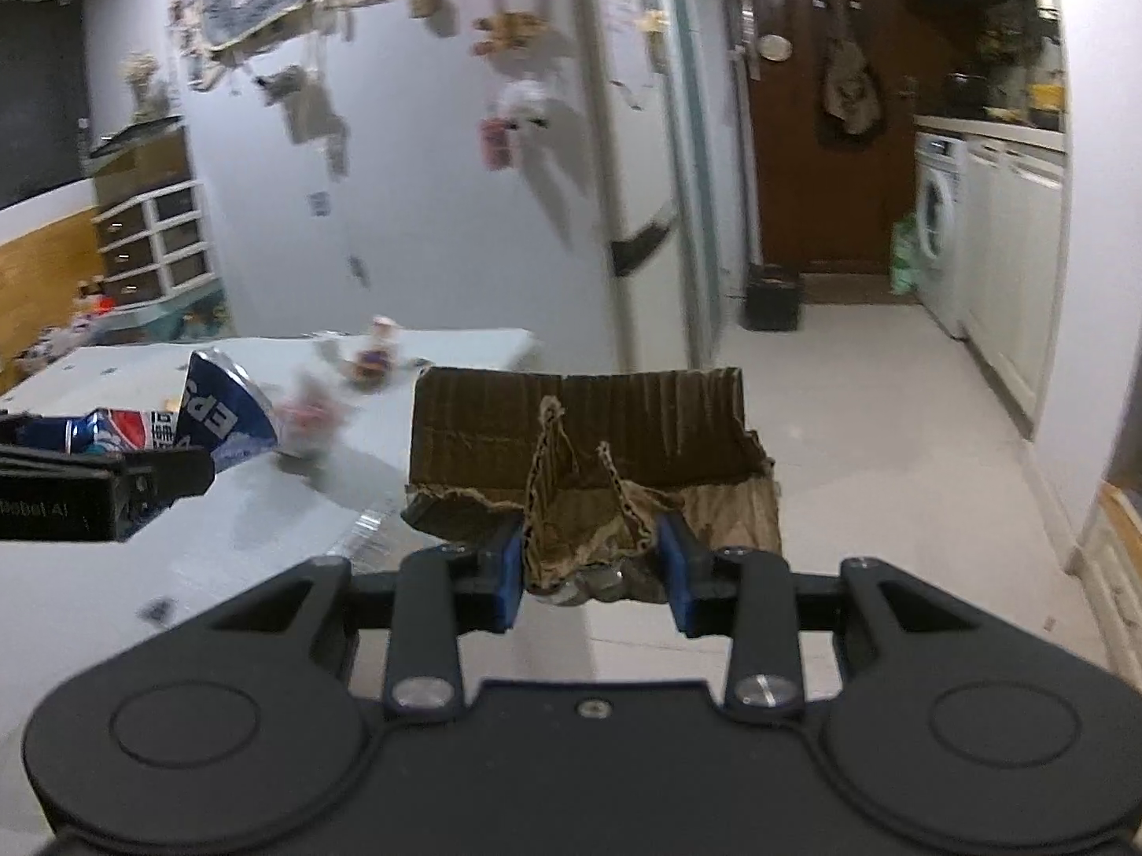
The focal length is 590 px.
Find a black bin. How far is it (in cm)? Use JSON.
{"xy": [776, 299], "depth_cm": 237.6}
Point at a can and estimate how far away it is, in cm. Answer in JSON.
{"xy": [218, 420], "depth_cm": 18.8}
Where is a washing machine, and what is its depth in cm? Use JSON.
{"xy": [941, 228], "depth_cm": 205.3}
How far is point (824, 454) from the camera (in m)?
1.572
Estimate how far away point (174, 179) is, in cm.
120.2
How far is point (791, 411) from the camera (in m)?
1.808
